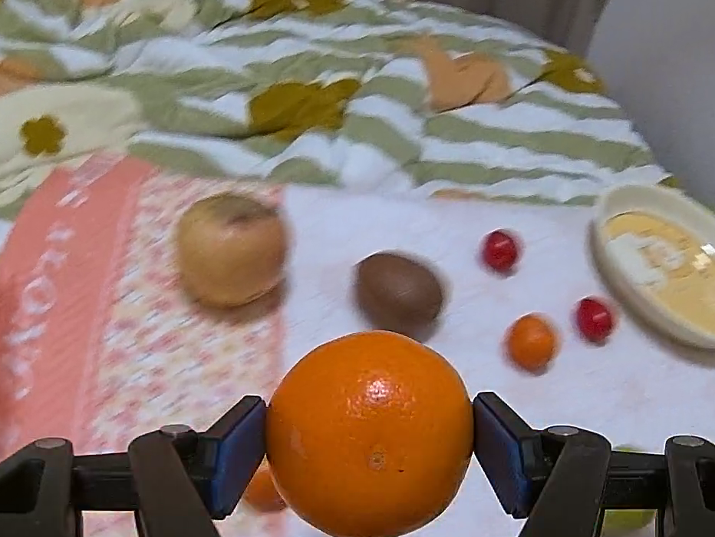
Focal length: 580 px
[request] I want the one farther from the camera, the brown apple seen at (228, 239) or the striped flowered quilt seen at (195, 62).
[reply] the striped flowered quilt
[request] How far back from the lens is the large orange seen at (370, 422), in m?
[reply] 0.127 m
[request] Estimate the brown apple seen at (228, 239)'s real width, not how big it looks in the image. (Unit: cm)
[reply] 6.6 cm
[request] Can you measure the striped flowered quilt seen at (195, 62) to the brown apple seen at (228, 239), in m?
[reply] 0.663 m
